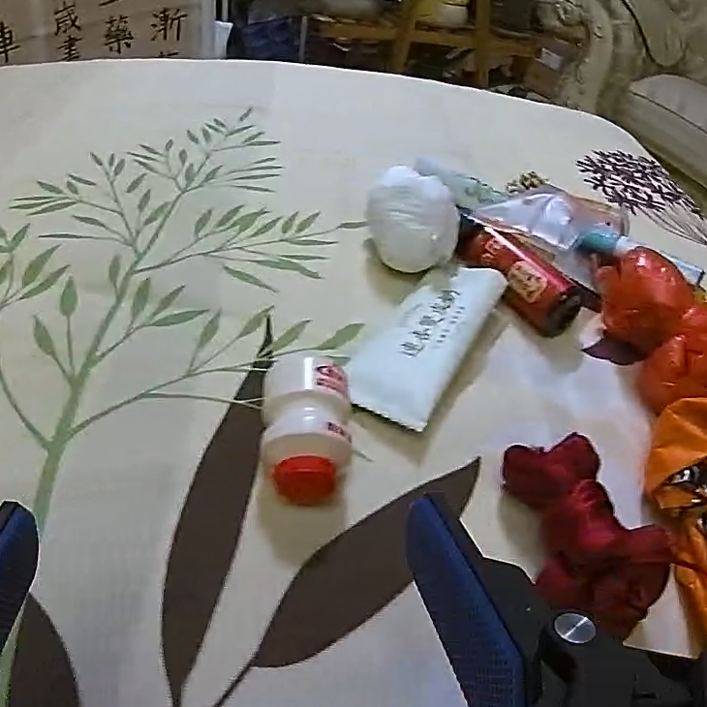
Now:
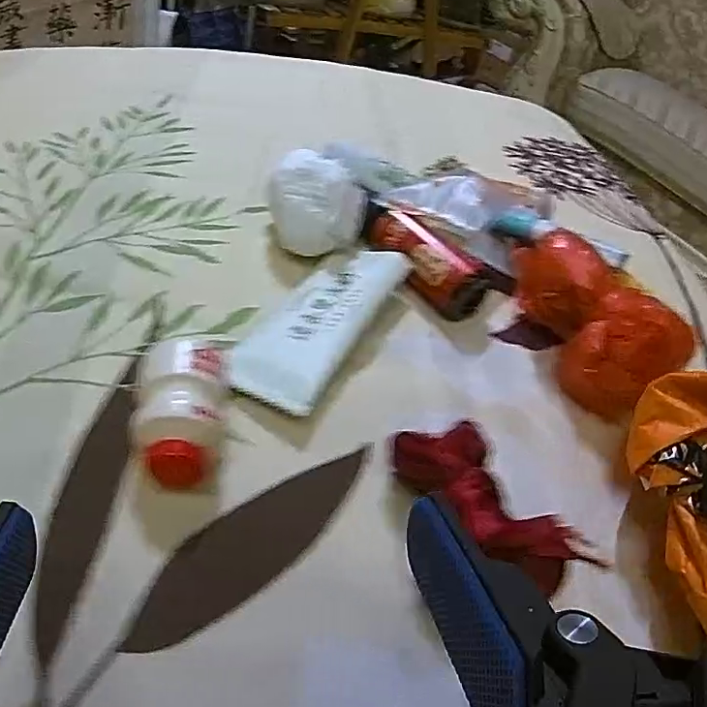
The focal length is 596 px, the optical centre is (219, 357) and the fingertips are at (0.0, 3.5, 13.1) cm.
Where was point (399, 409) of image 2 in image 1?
[503, 423]
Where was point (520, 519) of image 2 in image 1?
[631, 529]
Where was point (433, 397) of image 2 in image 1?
[533, 411]
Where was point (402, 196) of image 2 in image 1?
[493, 213]
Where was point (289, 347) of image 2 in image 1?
[402, 363]
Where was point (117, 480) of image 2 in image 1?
[248, 497]
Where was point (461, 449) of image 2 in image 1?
[572, 463]
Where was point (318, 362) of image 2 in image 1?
[430, 378]
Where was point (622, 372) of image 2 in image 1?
[698, 385]
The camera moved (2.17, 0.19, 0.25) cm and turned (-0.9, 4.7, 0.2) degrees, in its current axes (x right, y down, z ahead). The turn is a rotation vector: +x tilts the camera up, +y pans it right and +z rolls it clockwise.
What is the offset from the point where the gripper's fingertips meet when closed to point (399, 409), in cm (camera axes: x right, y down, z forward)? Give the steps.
In image 1: (503, 423)
Lens distortion: too large to triangulate
Depth by eye ≈ 19.2 cm
Right of the camera ≈ 6.0 cm
Down from the camera ≈ 1.7 cm
From the fingertips = (right, down, depth) - fingertips = (6.0, 1.7, 19.2) - (0.0, 3.5, 13.1) = (6.0, -1.8, 6.1) cm
Is that point where the fingertips would close? no
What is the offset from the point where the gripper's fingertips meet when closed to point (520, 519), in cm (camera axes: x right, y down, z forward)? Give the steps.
In image 1: (631, 529)
Lens distortion: too large to triangulate
Depth by eye ≈ 13.2 cm
Right of the camera ≈ 7.6 cm
Down from the camera ≈ 4.1 cm
From the fingertips = (right, down, depth) - fingertips = (7.6, 4.1, 13.2) - (0.0, 3.5, 13.1) = (7.6, 0.6, 0.1) cm
Is that point where the fingertips would close? no
